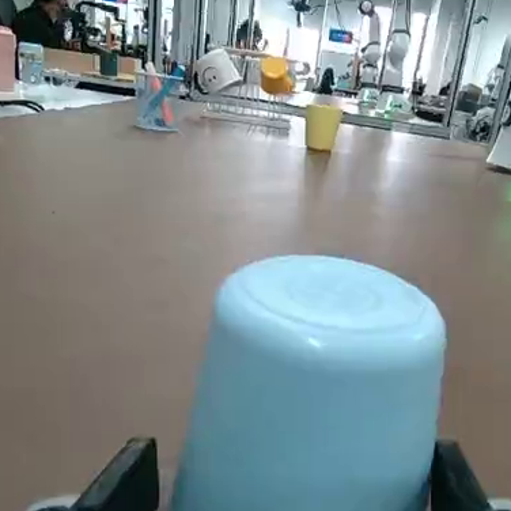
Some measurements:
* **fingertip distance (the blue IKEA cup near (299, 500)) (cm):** 4.9
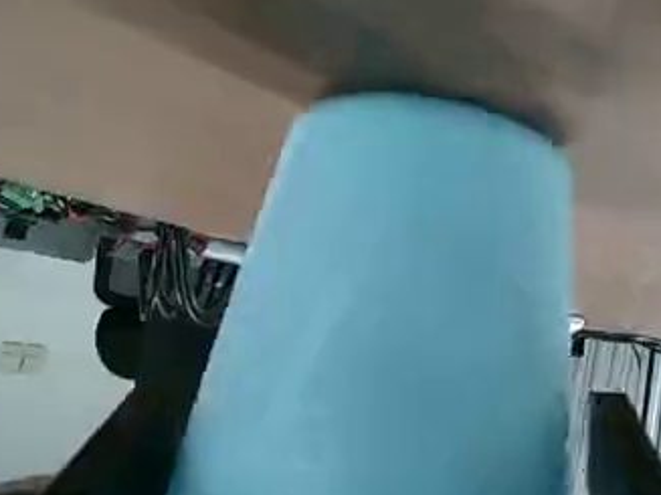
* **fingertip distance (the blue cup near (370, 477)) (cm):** 5.1
